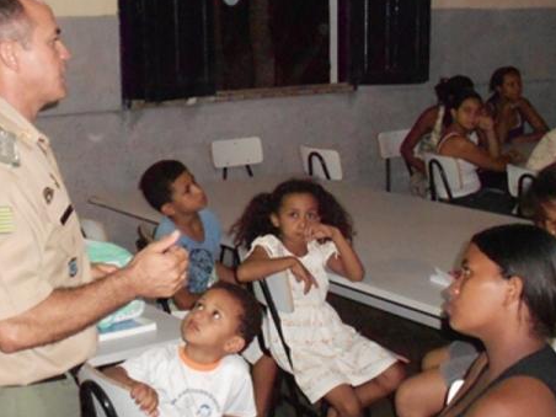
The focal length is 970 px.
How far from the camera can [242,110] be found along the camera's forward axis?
6.44 m

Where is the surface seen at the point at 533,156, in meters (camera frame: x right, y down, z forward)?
(1.40, -0.28, 5.40)

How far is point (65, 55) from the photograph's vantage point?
207 centimetres

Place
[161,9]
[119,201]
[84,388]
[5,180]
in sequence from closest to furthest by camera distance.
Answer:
[5,180] → [84,388] → [119,201] → [161,9]

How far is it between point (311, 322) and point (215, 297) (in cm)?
78

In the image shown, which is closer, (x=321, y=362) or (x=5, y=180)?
(x=5, y=180)

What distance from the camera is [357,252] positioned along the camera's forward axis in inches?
145

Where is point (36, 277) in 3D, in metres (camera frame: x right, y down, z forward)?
(-0.46, 0.13, 1.86)

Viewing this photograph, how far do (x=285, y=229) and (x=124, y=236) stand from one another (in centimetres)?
290

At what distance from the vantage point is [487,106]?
660cm

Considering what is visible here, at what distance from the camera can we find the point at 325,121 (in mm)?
6878

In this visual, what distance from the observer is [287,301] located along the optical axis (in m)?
3.26

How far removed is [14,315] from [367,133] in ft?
18.0

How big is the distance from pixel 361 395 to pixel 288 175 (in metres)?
2.57

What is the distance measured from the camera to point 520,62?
314 inches

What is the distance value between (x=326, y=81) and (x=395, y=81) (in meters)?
1.02

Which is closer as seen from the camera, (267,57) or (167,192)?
(167,192)

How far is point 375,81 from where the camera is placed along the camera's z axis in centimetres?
696

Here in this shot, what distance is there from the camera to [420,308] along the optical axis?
3.06 m

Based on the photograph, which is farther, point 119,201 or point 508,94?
point 508,94

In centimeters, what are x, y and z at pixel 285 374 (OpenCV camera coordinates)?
(3, 60, 351)

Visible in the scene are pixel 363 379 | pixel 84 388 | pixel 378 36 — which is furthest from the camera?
pixel 378 36

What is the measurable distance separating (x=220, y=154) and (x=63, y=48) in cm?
380
